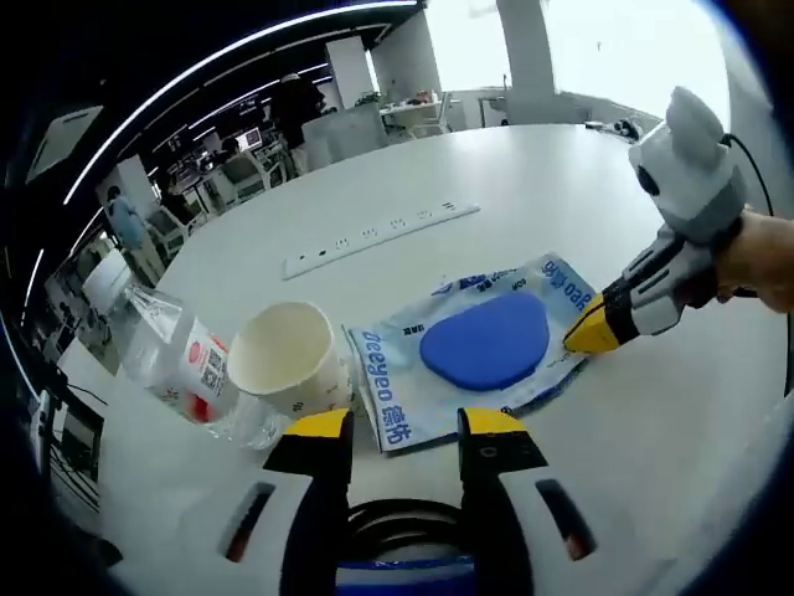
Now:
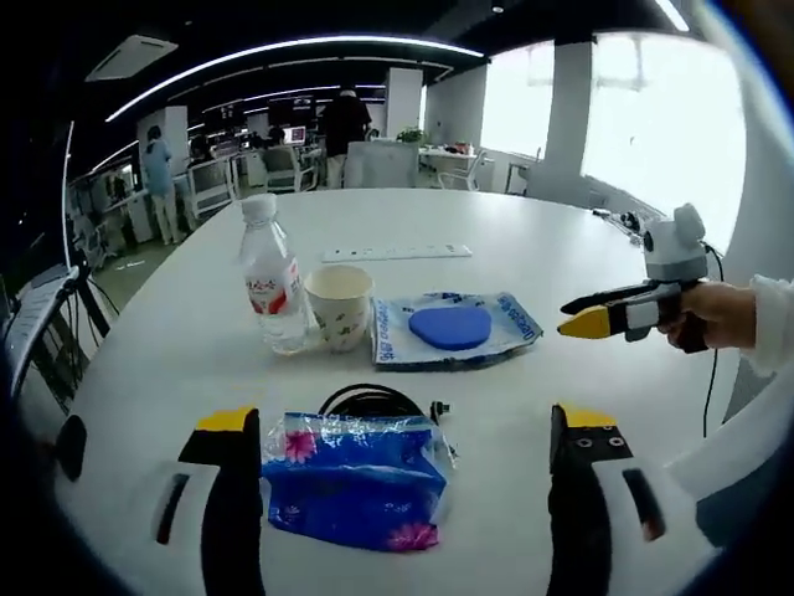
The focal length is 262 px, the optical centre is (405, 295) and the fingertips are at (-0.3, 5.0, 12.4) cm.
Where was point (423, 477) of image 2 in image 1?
out of view
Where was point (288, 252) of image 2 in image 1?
[175, 333]
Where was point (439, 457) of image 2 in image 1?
out of view
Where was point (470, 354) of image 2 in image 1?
[531, 391]
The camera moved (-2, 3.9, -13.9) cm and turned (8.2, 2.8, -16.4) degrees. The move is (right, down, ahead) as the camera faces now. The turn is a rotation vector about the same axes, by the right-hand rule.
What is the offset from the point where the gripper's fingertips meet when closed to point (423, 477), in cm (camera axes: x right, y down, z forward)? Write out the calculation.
In image 1: out of view, so can't triangulate
Depth ≈ 14.0 cm
Right of the camera ≈ 1.2 cm
Down from the camera ≈ 11.8 cm
Offset = (right, down, depth) − fingertips = (1.2, 11.8, 14.0) − (-0.3, 5.0, 12.4) = (1.5, 6.8, 1.6) cm
Between the fingers? no
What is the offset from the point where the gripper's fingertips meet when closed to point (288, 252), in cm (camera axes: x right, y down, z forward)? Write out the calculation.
In image 1: (175, 333)
Lens distortion: too large to triangulate
Depth ≈ 23.2 cm
Right of the camera ≈ -11.2 cm
Down from the camera ≈ -4.1 cm
Offset = (right, down, depth) − fingertips = (-11.2, -4.1, 23.2) − (-0.3, 5.0, 12.4) = (-10.9, -9.1, 10.8) cm
Between the fingers? no
